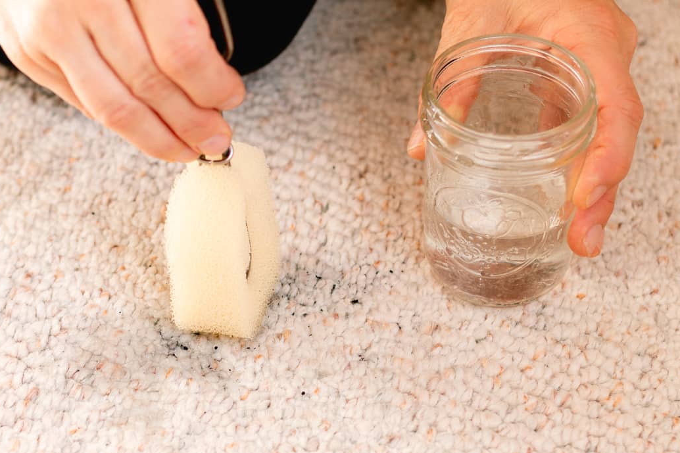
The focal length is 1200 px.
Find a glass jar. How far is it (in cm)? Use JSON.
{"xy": [503, 165], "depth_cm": 51.9}
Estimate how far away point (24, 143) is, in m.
0.68
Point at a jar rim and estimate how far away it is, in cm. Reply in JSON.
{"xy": [496, 38], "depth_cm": 54.8}
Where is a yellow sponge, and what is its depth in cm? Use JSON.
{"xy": [223, 245], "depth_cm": 54.2}
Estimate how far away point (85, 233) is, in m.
0.63
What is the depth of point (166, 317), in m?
0.59
